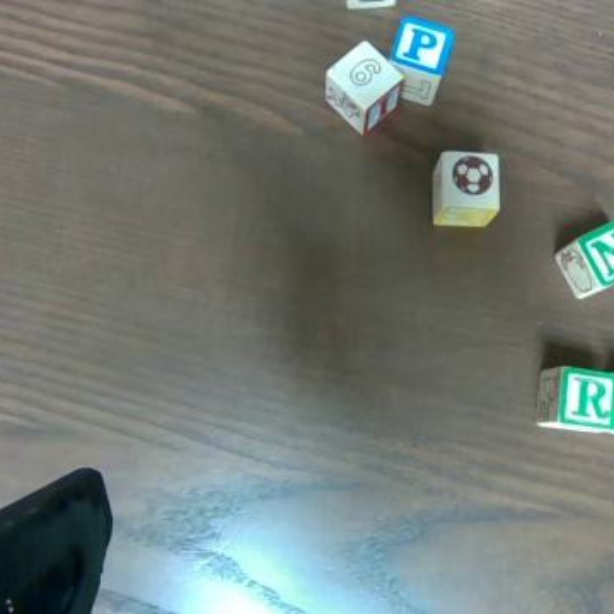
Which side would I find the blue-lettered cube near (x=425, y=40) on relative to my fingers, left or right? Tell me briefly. Going by the photo, right.
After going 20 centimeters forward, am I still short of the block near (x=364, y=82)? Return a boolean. True
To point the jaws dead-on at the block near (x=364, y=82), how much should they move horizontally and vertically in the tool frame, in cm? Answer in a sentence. You'd move 0.7 centimeters left and 5.1 centimeters up.
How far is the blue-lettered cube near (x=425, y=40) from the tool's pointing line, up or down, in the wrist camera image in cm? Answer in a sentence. That's 7.1 centimeters up, gripper frame.
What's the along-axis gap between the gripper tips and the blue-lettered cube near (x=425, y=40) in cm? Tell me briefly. 25.9 centimeters in the pointing direction.
